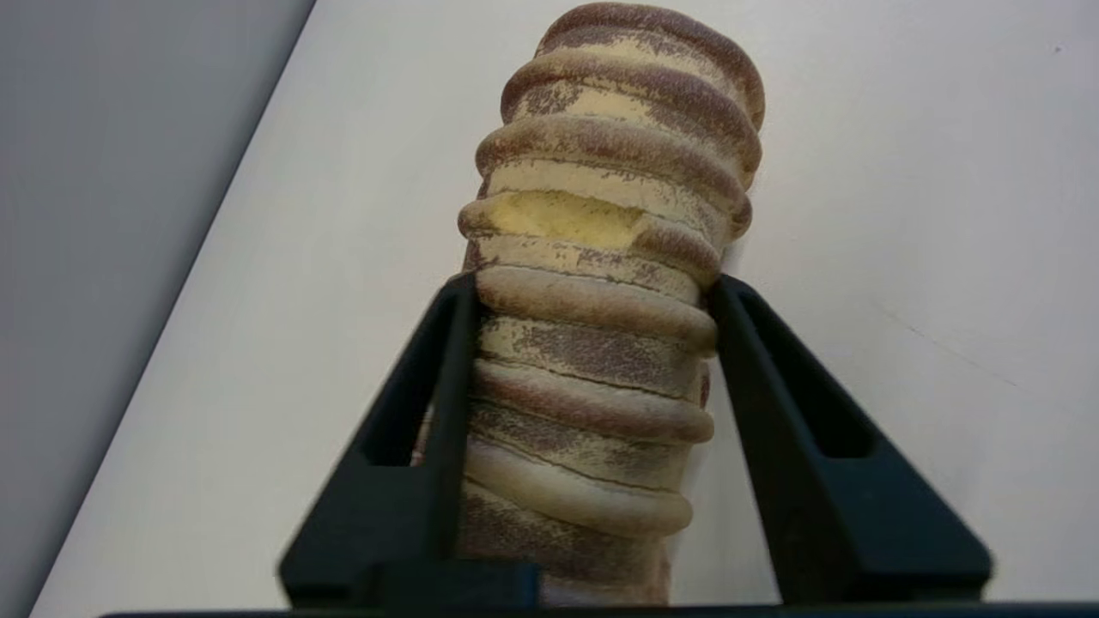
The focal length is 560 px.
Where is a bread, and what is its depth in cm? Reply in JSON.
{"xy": [604, 217], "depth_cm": 11.2}
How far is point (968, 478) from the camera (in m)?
0.13
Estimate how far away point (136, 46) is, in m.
0.15
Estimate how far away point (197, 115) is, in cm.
17.5
